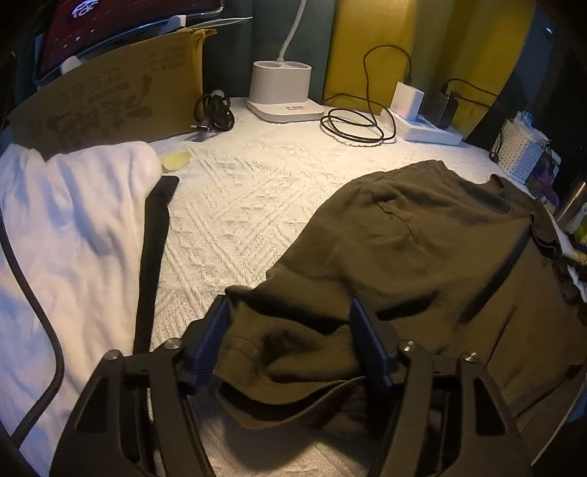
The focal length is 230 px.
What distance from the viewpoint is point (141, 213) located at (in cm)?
12.6

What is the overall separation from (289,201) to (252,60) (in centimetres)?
26.3

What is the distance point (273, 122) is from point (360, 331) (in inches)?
10.56

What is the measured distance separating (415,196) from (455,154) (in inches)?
9.70

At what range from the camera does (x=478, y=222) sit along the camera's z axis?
0.179 m

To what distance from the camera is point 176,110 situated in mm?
199

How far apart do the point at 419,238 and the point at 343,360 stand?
0.110 m

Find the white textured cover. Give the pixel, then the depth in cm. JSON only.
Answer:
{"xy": [239, 206], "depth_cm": 16.8}

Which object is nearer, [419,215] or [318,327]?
[318,327]

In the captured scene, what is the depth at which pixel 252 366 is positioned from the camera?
0.316ft

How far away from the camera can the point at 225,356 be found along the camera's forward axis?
0.094 metres

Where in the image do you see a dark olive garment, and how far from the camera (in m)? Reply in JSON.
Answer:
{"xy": [422, 250], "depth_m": 0.149}

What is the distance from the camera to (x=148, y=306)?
110mm

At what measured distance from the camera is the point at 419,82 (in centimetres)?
27.9

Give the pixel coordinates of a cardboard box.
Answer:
[110, 99]

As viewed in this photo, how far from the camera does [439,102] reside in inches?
10.87

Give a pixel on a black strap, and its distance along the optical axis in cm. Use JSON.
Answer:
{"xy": [152, 257], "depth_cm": 12.8}

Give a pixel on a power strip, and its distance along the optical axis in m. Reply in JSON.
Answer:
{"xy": [429, 128], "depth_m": 0.292}

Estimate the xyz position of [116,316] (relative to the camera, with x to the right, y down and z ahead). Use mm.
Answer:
(-93, 39, 88)

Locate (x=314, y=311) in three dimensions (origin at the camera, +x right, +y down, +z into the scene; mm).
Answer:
(12, 36, 115)

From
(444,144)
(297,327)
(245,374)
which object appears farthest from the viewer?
(444,144)

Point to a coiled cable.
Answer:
[352, 125]

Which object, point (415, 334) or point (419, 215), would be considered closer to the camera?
point (415, 334)
